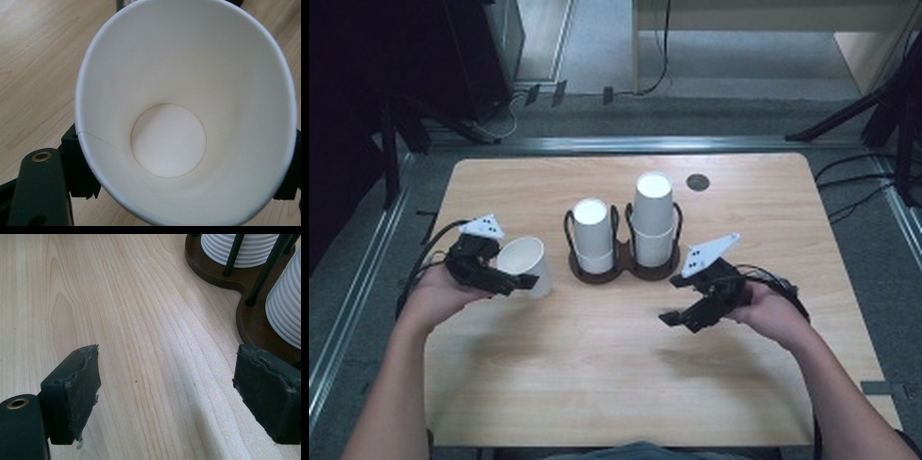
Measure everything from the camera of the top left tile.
> How distant is the point at (22, 132) from the point at (57, 19)? Report lengths in cm. No need to be exact. Don't use digits.
Thirteen centimetres
> Roughly how far is the point at (297, 90) from the point at (19, 70) in the actual scene? Report lengths in cm. No need to be exact. Don't use digits.
Twenty-nine centimetres
> Estimate depth: the point at (19, 70). Report lengths in cm. No need to be exact. Don't use digits.
Twenty centimetres
> Which one is less deep in the scene, the point at (22, 132) or the point at (1, 23)?
The point at (22, 132)
> Along the viewing direction, how far away is the point at (297, 90)? Report lengths in cm. No need to be exact. Don't use digits.
Twenty-two centimetres
> Range to the point at (9, 27)? Report lengths in cm. No need to be exact. Don't use digits.
Twenty-two centimetres
